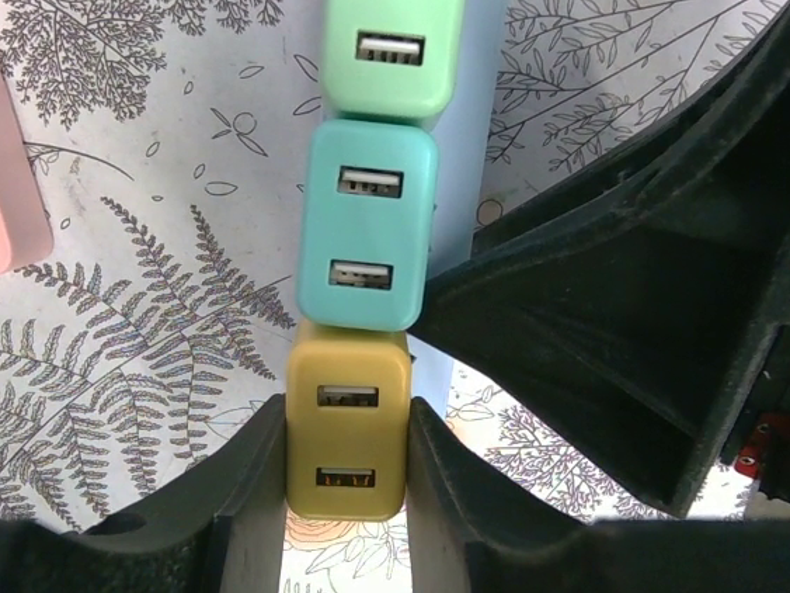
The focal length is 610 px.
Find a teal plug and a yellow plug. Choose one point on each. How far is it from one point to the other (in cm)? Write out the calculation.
Teal plug: at (365, 228), depth ≈ 11.7 cm
Yellow plug: at (347, 427), depth ≈ 12.7 cm
Offset across the image ≈ 4.0 cm
Depth offset = 12.7 - 11.7 = 1.0 cm
Straight-line distance = √(offset across the image² + depth offset²) = √(4.0² + 1.0²) = 4.1 cm
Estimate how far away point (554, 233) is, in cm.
11.6
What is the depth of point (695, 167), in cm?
8.5
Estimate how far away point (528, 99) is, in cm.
18.0
